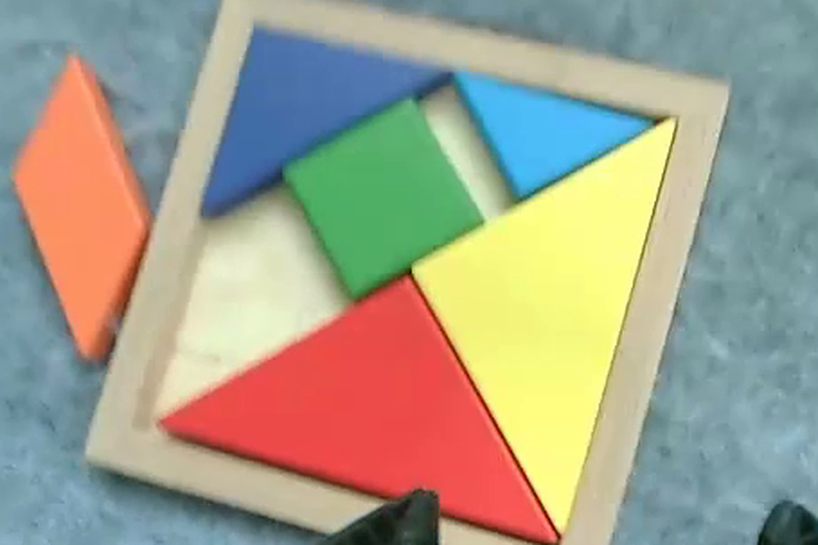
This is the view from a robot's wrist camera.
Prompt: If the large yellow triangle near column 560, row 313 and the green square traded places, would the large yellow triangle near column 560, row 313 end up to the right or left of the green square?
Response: left

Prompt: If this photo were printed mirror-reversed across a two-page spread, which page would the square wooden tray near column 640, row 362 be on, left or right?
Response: left

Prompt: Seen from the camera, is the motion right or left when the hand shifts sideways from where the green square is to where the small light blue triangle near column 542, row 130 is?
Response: right

